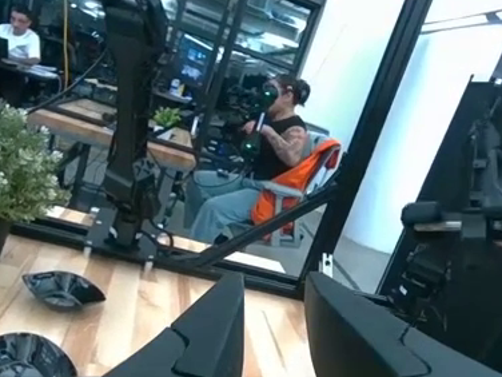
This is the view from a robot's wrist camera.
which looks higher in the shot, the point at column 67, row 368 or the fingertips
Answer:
The fingertips
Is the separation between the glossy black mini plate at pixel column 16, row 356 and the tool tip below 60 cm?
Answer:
Yes
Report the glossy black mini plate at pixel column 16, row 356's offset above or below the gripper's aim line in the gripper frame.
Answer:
22.1 cm down
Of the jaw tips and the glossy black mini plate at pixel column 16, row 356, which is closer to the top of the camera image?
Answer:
The jaw tips
